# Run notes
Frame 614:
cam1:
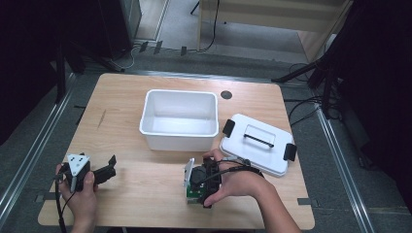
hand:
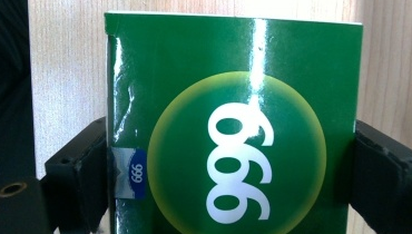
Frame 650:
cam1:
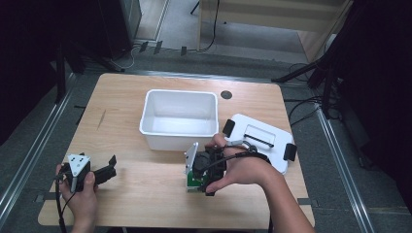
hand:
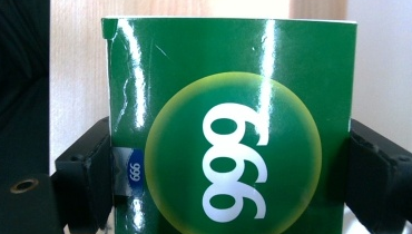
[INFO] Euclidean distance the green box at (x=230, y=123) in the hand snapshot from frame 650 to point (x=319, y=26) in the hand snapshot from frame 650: 4.0 centimeters
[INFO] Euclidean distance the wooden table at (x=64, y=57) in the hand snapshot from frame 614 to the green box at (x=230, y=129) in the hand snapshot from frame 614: 12.1 centimeters
